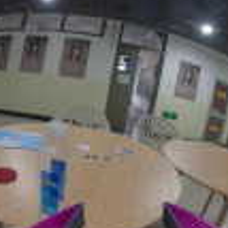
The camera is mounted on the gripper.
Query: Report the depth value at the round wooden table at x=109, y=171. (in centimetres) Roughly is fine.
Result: The camera is 63 centimetres from the round wooden table at x=109, y=171.
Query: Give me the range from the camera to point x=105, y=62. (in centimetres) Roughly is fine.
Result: It's about 421 centimetres away.
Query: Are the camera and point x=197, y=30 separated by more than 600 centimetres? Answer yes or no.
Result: No
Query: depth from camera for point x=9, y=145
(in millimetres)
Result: 668 millimetres or so.
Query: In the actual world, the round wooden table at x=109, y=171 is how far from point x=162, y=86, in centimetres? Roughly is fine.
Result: About 397 centimetres, straight-line.
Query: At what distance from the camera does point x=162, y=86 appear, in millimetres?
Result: Around 4318 millimetres.
